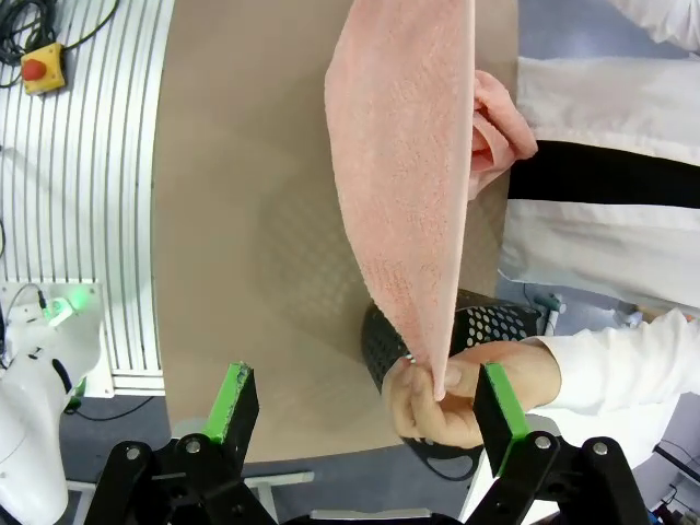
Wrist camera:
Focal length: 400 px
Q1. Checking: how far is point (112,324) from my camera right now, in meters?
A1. 0.655 m

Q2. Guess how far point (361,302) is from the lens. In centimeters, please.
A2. 64.6 cm

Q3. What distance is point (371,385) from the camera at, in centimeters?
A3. 69.3 cm

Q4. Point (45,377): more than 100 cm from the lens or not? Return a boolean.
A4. false

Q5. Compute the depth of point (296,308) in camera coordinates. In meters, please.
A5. 0.615 m

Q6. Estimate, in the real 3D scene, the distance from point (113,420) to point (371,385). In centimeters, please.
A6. 141.3 cm

